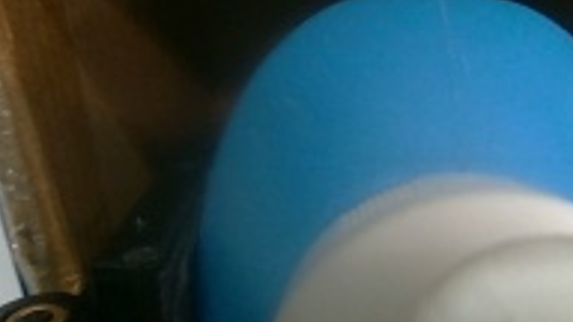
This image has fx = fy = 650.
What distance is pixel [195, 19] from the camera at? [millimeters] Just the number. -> 230
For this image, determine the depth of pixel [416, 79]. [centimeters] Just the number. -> 7.3
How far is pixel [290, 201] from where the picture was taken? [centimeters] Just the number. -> 7.3
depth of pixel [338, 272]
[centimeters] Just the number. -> 5.9
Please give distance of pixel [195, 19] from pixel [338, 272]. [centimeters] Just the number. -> 18.5
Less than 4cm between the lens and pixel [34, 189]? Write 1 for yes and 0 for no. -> 0
